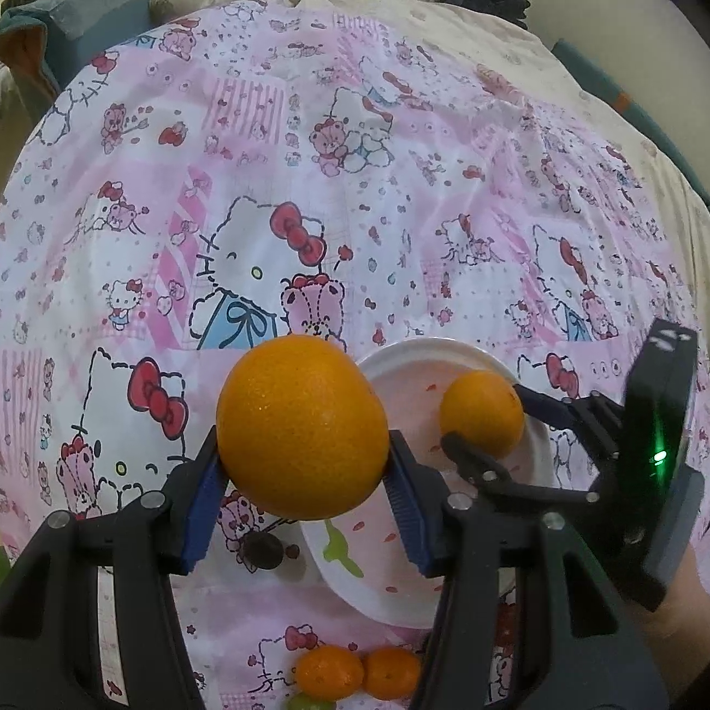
[request] Does the patterned cloth at <247, 173> need to be pushed right or left to be horizontally centred in the photo?
[reply] right
[request] Would the gripper, opening to 9 centimeters, be too small for the orange at <301, 425>?
[reply] no
[request] does moving the patterned cloth at <247, 173> to the orange at <301, 425> mean bringing it closer to the camera or farther from the camera?
[reply] closer
[request] Which way in the image, up or down, should the robot move the orange at <301, 425> to put it at the patterned cloth at <247, 173>?
[reply] up
